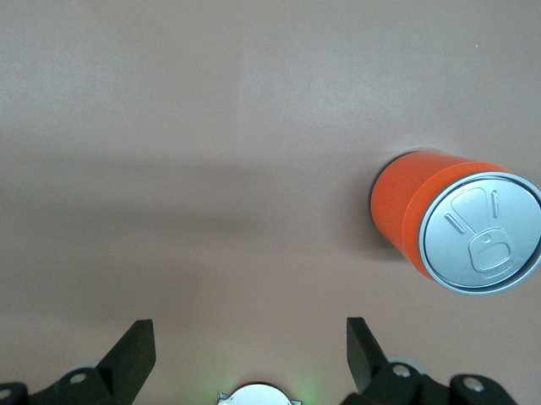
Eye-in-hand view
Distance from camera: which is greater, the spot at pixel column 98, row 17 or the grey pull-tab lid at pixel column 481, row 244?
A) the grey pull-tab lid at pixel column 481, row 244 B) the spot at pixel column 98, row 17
B
